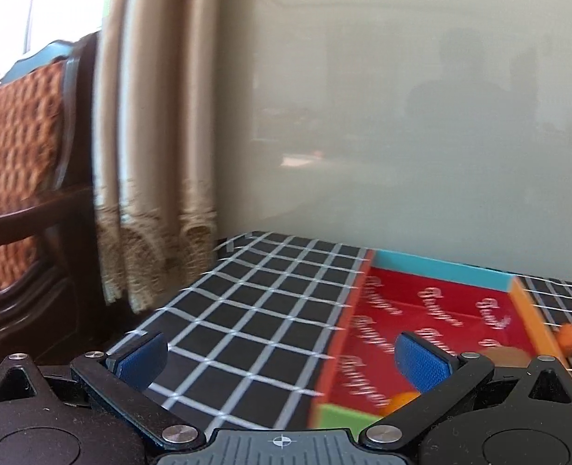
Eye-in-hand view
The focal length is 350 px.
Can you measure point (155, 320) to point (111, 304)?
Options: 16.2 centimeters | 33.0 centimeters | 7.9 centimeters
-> 33.0 centimeters
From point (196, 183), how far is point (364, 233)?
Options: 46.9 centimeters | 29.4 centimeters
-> 29.4 centimeters
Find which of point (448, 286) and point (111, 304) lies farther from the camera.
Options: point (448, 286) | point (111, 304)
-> point (111, 304)
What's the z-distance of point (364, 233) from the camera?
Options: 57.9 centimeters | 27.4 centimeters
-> 57.9 centimeters
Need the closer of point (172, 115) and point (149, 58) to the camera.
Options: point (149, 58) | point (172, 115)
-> point (149, 58)
